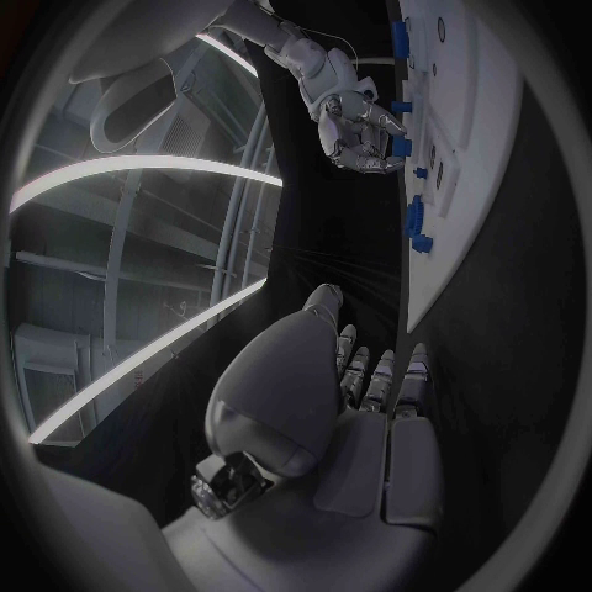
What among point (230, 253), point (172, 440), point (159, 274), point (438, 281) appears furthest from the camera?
point (230, 253)

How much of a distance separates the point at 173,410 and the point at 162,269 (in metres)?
1.82

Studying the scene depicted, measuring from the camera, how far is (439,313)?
4.21 inches

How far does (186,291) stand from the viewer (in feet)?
6.80

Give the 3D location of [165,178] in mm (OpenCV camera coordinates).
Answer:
(-1678, -1202, 1539)

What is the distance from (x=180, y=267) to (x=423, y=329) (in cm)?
248.6

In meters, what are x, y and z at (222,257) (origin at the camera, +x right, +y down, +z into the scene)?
(-1.070, -0.449, 2.217)

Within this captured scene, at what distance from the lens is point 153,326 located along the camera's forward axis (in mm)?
1711

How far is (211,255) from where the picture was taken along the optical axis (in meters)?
2.22

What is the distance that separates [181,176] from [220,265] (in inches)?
45.39

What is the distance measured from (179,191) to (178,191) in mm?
18

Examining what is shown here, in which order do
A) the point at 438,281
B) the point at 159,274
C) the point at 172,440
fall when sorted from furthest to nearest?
1. the point at 159,274
2. the point at 172,440
3. the point at 438,281

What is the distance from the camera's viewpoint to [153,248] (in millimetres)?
1558

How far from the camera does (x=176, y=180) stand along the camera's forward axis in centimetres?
168.2

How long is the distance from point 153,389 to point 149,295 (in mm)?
1661

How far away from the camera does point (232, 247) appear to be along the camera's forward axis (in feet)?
7.55

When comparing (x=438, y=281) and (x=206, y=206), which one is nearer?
(x=438, y=281)

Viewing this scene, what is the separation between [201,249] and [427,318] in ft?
8.13

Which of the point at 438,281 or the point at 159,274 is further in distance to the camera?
the point at 159,274

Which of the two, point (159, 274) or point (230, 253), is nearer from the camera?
point (159, 274)

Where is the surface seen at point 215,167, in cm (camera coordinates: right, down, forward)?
(-82.0, -102.2, 135.8)

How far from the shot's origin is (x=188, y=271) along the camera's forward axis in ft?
6.66

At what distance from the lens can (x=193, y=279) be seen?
2.12 m
